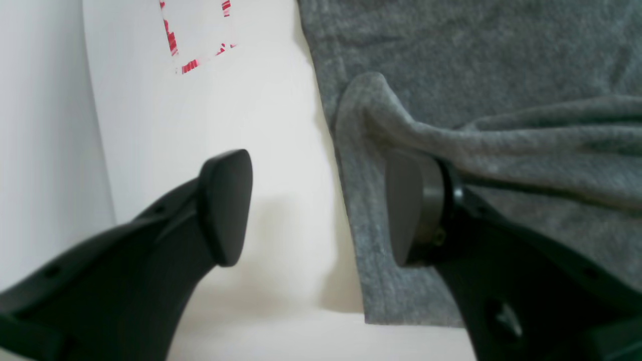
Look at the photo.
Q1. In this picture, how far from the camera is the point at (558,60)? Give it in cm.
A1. Maybe 14.9 cm.

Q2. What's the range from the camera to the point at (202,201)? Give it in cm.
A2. Maybe 8.0 cm.

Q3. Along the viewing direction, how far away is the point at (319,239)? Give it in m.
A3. Around 0.216 m.

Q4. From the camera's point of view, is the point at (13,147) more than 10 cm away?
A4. Yes

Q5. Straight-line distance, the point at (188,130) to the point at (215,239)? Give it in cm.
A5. I get 23.1 cm.

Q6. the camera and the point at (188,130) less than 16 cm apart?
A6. No

